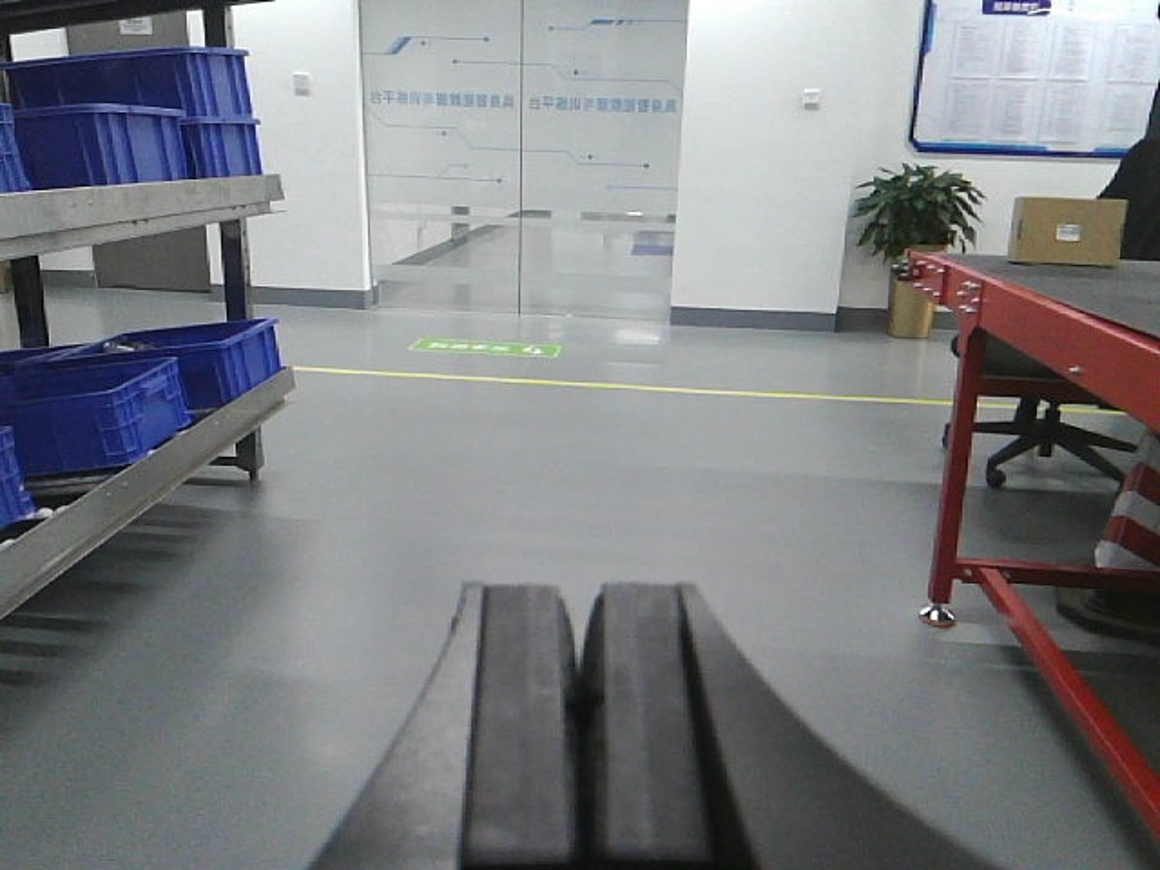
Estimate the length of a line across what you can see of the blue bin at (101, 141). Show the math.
Real size ≈ 14.6 cm
Opposite edges: (99, 103), (104, 184)
Size in the image = √((104 − 99)² + (184 − 103)²) = 81 px
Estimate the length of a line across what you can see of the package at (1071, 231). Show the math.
Real size ≈ 24.2 cm
Opposite edges: (1012, 229), (1121, 233)
Size in the image = √((1121 − 1012)² + (233 − 229)²) = 109 px
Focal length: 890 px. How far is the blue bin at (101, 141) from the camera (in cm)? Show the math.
Distance from the camera = focal length × real size / size in the image = 890 × 14.6 / 81 = 160.4 cm
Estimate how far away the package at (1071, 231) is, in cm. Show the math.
Distance from the camera = focal length × real size / size in the image = 890 × 24.2 / 109 = 197.6 cm
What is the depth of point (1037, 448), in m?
3.146
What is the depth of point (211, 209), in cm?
204.4
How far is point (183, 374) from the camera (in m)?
2.218
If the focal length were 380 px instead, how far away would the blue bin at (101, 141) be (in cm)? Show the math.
Distance from the camera = focal length × real size / size in the image = 380 × 14.6 / 81 = 68.5 cm
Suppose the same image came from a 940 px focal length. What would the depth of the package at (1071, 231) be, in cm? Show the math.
Distance from the camera = focal length × real size / size in the image = 940 × 24.2 / 109 = 208.7 cm
